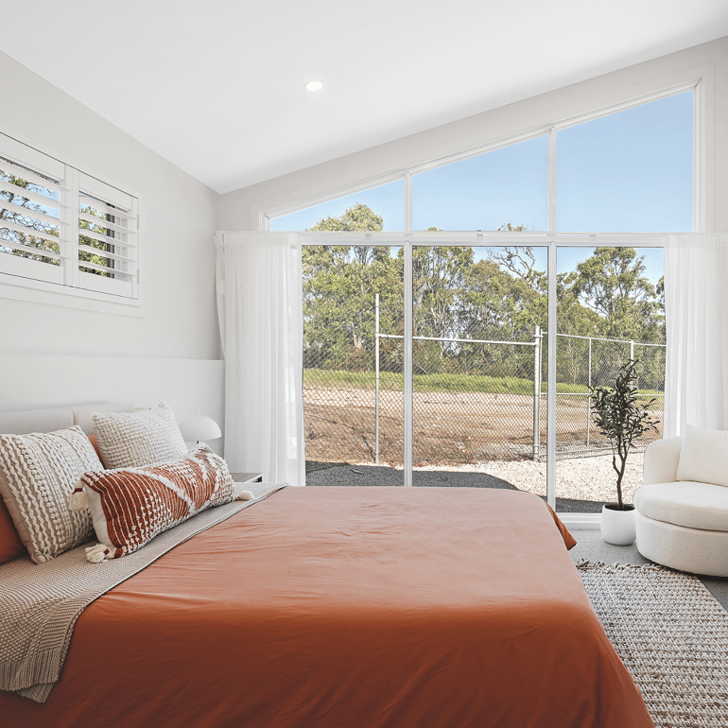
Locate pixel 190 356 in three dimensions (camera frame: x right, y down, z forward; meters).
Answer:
(-1.25, -0.05, 4.24)

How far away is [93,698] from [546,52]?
4219 millimetres

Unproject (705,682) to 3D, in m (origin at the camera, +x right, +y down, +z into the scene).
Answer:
(1.32, 1.23, 2.26)

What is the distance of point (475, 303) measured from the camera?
4.65 m

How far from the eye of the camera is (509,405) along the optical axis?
4648 mm

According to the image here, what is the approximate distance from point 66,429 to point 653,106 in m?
4.64

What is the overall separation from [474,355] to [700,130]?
2.41 meters

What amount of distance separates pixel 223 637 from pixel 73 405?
1.84 meters

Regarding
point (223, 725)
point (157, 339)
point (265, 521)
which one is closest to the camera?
point (223, 725)

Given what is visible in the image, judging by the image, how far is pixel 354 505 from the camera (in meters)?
2.64

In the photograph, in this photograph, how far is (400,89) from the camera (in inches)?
151

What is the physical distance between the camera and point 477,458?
15.4 ft

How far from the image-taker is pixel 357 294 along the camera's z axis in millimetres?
4738

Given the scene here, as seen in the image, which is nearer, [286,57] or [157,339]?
[286,57]

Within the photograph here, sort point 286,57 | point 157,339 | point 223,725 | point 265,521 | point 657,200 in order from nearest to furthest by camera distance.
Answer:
point 223,725 → point 265,521 → point 286,57 → point 157,339 → point 657,200

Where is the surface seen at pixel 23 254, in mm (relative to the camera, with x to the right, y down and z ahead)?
(-1548, -496, 2668)

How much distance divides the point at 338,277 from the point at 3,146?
102 inches

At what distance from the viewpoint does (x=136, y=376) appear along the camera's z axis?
340cm

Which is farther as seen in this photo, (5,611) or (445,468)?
(445,468)

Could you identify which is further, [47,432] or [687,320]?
[687,320]

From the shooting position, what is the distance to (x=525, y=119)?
456 centimetres

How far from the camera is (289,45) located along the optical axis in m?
3.08

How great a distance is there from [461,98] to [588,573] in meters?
3.30
